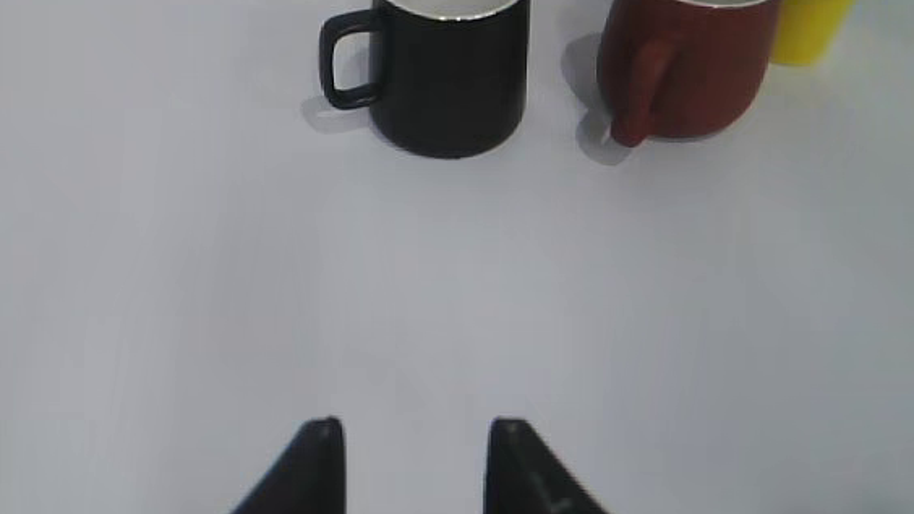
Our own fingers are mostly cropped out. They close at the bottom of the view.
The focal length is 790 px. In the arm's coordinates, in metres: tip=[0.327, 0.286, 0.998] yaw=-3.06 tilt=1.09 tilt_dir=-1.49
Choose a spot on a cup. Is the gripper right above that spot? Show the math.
Cup: at (448, 21)
Where the gripper would land: below the picture
Error right in the picture ~ 0.020 m
Error up in the picture ~ 0.284 m
Picture right, in the arm's axes = (cos(yaw), sin(yaw)) = (cos(-3.06), sin(-3.06)) = (-0.997, -0.082)
Picture up, in the arm's axes = (-sin(yaw), cos(yaw)) = (0.082, -0.997)
Move = error right * picture right + error up * picture up = 0.020 * (-0.997, -0.082) + 0.284 * (0.082, -0.997) = (0.003, -0.285) m
New position = tip + move = (0.327, 0.286) + (0.003, -0.285) = (0.330, 0.001) m
Distance to move = sqrt(0.003**2 + (-0.285)**2) = 0.285 m
Lined up (within 0.02 m)? 0.285 >= 0.02, so no
